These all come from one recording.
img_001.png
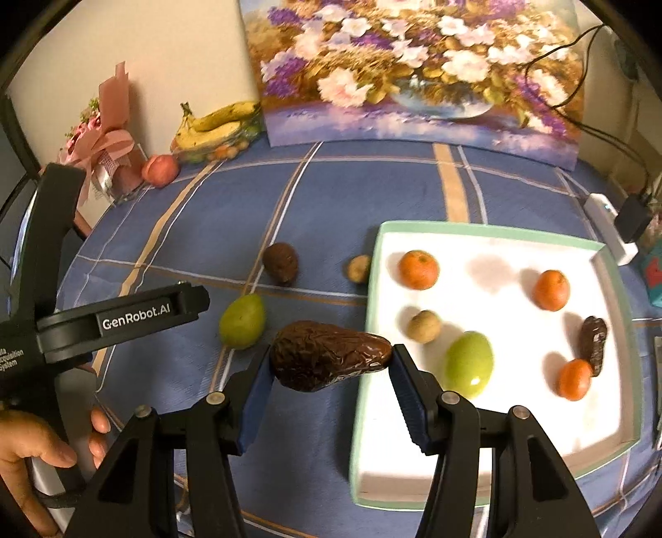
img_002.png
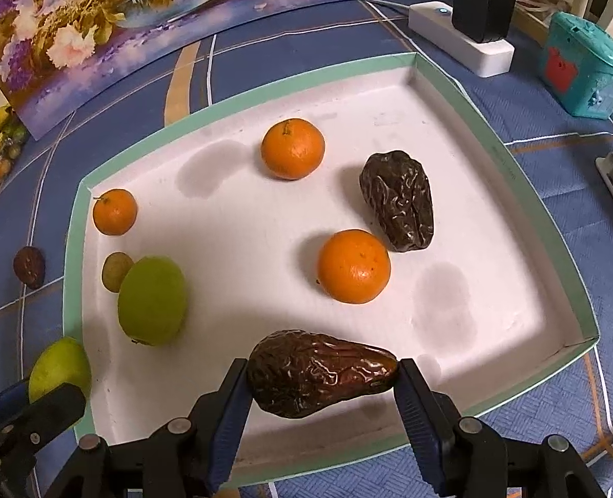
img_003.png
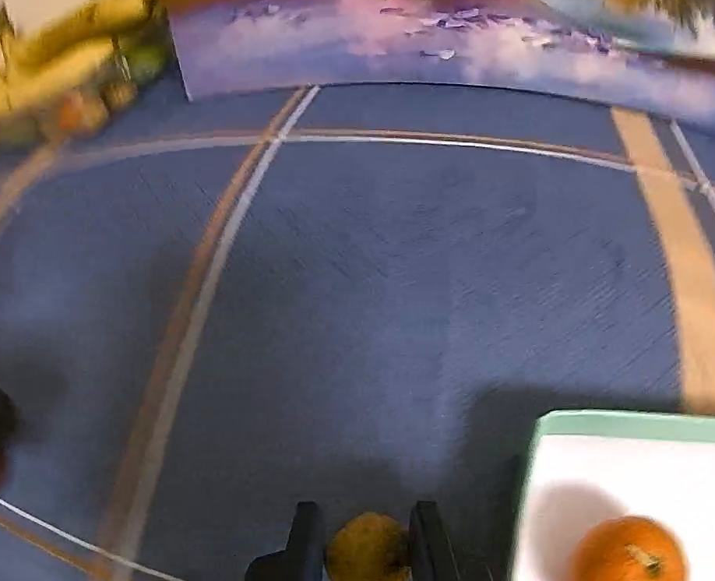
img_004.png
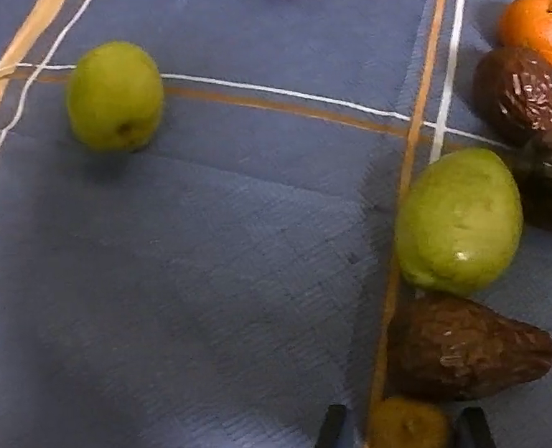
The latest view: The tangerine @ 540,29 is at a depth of 0.151 m.
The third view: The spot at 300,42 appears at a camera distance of 0.285 m.
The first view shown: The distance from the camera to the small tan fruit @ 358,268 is 0.219 m.
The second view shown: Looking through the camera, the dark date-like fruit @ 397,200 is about 0.150 m away.
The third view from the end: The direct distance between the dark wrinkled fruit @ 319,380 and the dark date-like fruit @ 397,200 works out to 0.094 m.
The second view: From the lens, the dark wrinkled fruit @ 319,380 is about 0.100 m away.
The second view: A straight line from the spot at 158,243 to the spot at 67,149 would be 0.248 m long.
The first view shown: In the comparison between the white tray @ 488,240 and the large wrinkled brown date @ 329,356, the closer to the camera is the large wrinkled brown date.
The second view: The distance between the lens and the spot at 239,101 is 0.209 m.
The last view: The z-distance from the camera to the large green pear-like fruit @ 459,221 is 0.114 m.
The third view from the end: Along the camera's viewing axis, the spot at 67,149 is 0.292 m out.
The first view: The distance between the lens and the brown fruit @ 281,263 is 0.231 m.
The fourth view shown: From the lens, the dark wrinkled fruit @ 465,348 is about 0.105 m away.
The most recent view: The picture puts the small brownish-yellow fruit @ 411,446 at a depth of 0.102 m.
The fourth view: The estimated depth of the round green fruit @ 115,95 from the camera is 0.147 m.
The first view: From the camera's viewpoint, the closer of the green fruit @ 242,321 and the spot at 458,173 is the green fruit @ 242,321.
